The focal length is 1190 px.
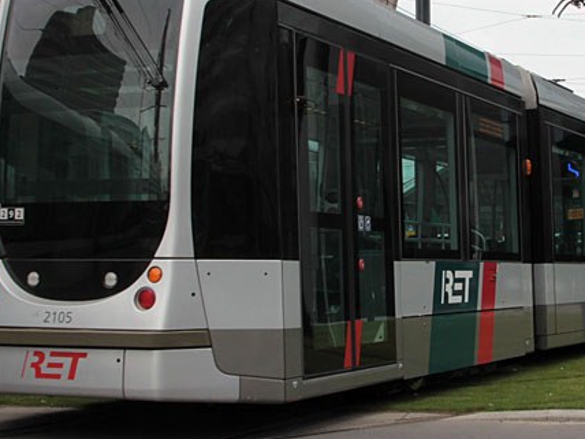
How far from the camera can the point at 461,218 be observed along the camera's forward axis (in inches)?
440

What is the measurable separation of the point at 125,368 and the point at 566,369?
262 inches

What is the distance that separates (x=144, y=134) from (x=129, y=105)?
0.80 feet

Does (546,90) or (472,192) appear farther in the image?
(546,90)

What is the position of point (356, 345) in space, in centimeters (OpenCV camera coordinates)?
(49, 96, 919)

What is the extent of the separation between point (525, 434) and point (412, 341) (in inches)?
64.1

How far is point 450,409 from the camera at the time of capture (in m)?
10.0

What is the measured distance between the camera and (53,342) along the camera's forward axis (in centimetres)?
824

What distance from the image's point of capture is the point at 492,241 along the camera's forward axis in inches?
470

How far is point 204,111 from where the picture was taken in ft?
26.7

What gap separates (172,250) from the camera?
800 cm

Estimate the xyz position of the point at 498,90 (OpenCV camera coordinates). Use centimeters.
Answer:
(215, -134, 1231)

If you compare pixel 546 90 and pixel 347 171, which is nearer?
pixel 347 171

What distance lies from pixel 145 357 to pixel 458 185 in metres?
4.22

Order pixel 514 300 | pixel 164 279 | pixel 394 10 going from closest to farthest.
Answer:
pixel 164 279, pixel 394 10, pixel 514 300

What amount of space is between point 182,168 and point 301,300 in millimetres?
1265

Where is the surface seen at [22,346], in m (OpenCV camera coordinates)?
(-1.82, 0.86, 8.37)

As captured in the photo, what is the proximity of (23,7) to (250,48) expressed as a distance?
1798 mm

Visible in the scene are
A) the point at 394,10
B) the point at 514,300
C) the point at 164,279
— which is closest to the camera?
the point at 164,279

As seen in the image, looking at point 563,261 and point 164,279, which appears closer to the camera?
point 164,279

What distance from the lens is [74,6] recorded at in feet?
28.4

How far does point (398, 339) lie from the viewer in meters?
9.87

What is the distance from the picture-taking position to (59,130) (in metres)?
8.52
